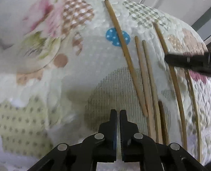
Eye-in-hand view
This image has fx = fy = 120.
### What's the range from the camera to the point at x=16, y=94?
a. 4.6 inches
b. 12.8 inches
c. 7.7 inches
a.

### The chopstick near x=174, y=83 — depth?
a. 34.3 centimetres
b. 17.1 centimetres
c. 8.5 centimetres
b.

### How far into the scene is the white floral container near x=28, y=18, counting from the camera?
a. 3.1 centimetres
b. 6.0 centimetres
b.

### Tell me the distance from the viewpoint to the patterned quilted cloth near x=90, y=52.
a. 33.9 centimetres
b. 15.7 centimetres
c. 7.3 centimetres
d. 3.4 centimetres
b.

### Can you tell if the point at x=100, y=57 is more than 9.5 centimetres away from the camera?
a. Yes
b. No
a.

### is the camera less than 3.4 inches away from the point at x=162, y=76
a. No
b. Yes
a.

